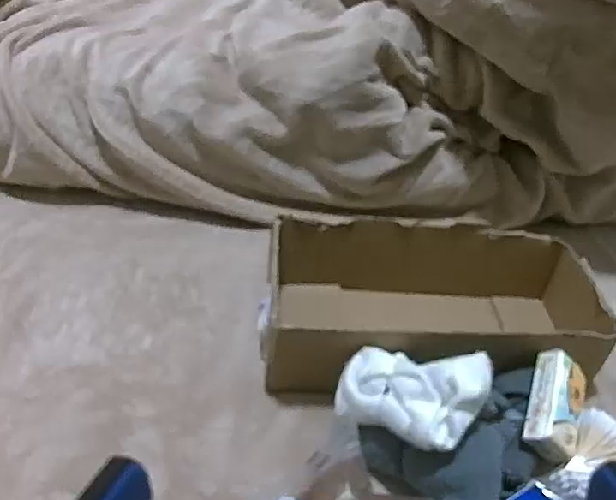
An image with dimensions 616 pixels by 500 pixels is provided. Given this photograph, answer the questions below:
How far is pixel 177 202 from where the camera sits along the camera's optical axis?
53.6 centimetres

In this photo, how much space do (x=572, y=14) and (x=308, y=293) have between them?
336 mm

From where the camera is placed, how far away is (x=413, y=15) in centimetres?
52.4

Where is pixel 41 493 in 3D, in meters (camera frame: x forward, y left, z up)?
(0.270, 0.170, -0.143)

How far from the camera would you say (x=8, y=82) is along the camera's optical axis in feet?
1.746

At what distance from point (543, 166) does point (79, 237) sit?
49.4 cm

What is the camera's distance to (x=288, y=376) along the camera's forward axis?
340mm

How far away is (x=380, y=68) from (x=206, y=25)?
0.773 ft

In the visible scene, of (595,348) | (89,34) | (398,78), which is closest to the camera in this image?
(595,348)

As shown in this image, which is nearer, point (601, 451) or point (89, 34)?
point (601, 451)

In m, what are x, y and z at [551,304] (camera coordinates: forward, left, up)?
(0.437, -0.218, -0.045)

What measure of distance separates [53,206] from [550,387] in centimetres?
52.8

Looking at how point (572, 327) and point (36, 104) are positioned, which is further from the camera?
point (36, 104)

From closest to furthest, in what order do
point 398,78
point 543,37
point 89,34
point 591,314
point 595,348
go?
point 595,348 < point 591,314 < point 543,37 < point 398,78 < point 89,34

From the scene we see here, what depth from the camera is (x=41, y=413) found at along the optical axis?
319mm

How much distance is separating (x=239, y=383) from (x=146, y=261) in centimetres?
17.6

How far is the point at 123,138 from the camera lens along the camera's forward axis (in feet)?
1.718

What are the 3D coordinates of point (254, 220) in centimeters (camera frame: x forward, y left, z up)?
(52.5, 5.3, 3.0)

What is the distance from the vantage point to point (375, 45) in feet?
1.572

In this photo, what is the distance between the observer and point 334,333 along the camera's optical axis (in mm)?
314

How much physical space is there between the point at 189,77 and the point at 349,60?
6.40 inches

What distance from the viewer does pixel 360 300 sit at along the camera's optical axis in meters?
0.435

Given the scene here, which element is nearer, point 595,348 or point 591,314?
point 595,348
